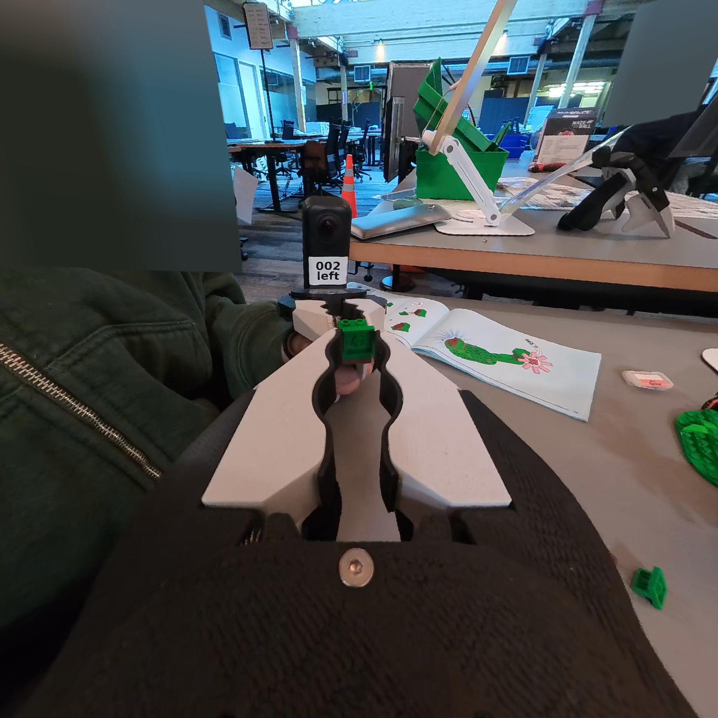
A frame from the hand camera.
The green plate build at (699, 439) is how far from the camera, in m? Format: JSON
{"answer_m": 0.264}
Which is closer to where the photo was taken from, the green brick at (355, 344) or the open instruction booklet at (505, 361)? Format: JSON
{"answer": "green brick"}
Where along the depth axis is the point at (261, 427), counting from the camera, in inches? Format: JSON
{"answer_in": 3.2}
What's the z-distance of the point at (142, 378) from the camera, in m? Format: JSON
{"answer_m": 0.195}
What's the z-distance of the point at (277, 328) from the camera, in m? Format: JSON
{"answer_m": 0.316}
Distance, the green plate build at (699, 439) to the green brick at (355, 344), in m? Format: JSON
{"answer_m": 0.330}
